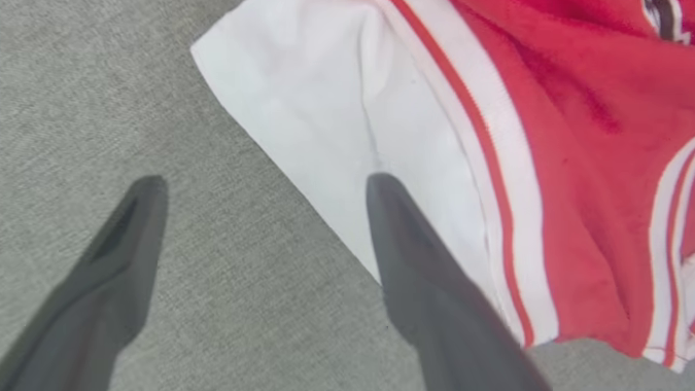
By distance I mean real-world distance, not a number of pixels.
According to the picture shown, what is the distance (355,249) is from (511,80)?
7.5 centimetres

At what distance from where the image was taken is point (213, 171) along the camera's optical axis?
0.169 meters

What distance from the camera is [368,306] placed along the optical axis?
18.5 centimetres

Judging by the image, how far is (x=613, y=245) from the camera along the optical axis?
17.0 cm

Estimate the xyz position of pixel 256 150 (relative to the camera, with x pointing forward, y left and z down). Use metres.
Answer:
(0.171, 0.031, -0.015)

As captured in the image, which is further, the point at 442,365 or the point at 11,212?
the point at 11,212

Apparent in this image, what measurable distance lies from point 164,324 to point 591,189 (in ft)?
0.479

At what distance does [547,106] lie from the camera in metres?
0.152

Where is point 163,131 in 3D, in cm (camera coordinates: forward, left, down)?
(16.5, 6.3, -2.2)

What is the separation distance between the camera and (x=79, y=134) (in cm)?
16.2

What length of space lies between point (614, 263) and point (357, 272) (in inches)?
3.24

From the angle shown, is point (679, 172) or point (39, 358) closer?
point (39, 358)

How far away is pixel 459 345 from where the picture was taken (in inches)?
2.84

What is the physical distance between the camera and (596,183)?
0.161 m

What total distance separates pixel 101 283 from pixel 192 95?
104 millimetres

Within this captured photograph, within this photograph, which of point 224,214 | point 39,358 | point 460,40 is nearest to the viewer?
point 39,358

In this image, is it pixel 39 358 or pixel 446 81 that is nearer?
pixel 39 358

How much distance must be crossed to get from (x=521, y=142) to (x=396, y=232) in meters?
0.081

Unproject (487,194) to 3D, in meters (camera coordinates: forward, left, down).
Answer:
(0.158, -0.042, 0.000)

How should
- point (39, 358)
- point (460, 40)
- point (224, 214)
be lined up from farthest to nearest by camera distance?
1. point (224, 214)
2. point (460, 40)
3. point (39, 358)

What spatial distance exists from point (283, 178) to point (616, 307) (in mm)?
115

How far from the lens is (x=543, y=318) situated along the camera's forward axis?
0.171m

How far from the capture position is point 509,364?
0.068 metres
